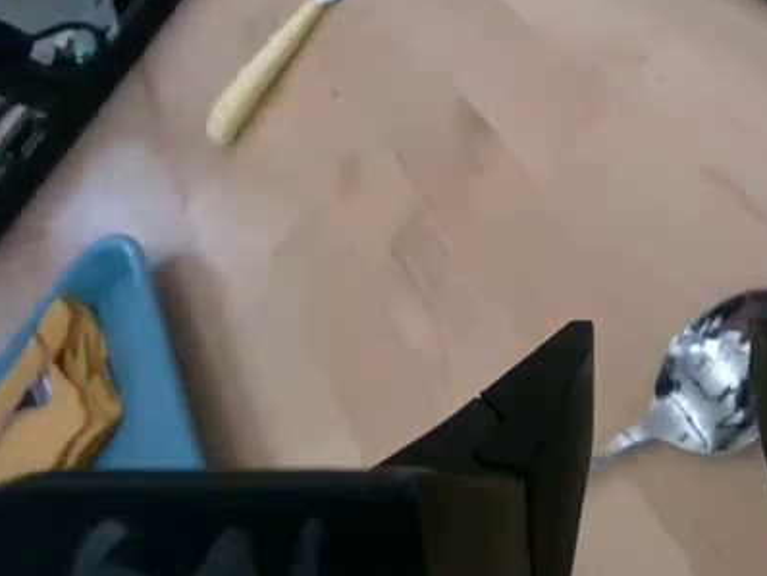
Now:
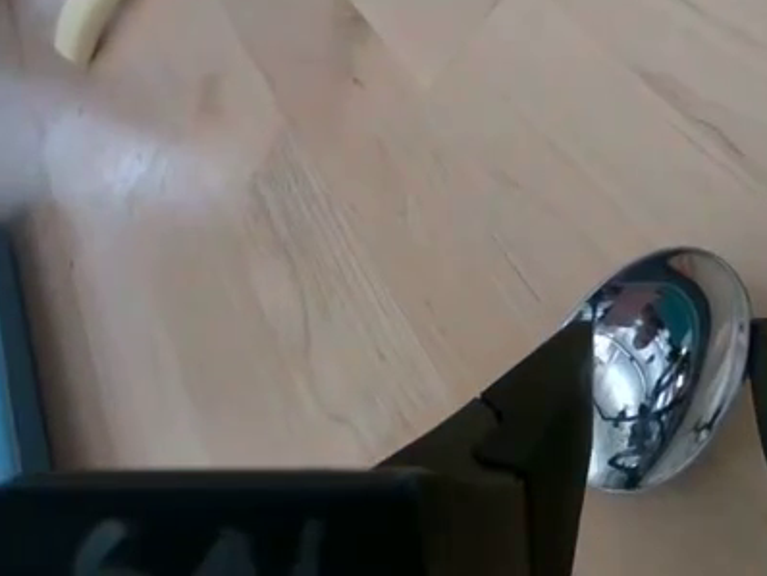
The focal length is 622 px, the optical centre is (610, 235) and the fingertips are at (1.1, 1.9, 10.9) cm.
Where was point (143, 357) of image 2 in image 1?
[293, 376]
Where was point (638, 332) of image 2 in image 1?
[742, 335]
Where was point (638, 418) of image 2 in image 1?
[736, 397]
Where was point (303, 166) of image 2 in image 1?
[436, 230]
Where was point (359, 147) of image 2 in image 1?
[484, 217]
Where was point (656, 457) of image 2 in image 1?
[743, 426]
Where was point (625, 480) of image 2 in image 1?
[721, 442]
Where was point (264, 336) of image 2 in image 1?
[407, 358]
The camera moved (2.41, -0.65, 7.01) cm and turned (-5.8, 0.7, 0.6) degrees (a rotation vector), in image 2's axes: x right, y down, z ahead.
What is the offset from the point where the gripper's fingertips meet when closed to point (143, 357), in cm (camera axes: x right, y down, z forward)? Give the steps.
Same point in image 1: (293, 376)
Lens distortion: small
Corrected for the turn = (293, 376) rotated by (5.8, -0.7, -0.6) degrees = (290, 315)
Disparity in x = 290 - 143 = 147 px
Pixels from centre = 290 - 610 = -320 px
Depth = (focal length × move right - pixels from centre × move ahead) / disparity = (622 × 2.41 - (-320) × 7.01) / 147 = (1499.02 - (-2243.2)) / 147 = 3742.22 / 147 = 25.5 cm
Right of the camera ≈ -19.5 cm
Down from the camera ≈ 5.1 cm
Offset = (right, down, depth) - fingertips = (-19.5, 5.1, 25.5) - (1.1, 1.9, 10.9) = (-20.6, 3.2, 14.6) cm
Between the fingers? no
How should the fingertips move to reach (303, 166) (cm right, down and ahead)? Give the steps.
Same point in image 1: (436, 230)
Lens distortion: small
Corrected for the turn = (436, 230) rotated by (5.8, -0.7, -0.6) degrees = (426, 169)
Disparity in x = 426 - 303 = 123 px
Pixels from centre = 426 - 610 = -184 px
Depth = (focal length × move right - pixels from centre × move ahead) / disparity = (622 × 2.41 - (-184) × 7.01) / 123 = (1499.02 - (-1289.84)) / 123 = 2788.86 / 123 = 22.7 cm
Right of the camera = (x - centre x) × depth / focal length = (303 - 610) × 22.7 / 622 = -11.2 cm
Down from the camera = (y - centre y) × depth / focal length = (166 - 235) × 22.7 / 622 = -2.5 cm
Offset = (right, down, depth) - fingertips = (-11.2, -2.5, 22.7) - (1.1, 1.9, 10.9) = (-12.3, -4.4, 11.8) cm
Between the fingers? no
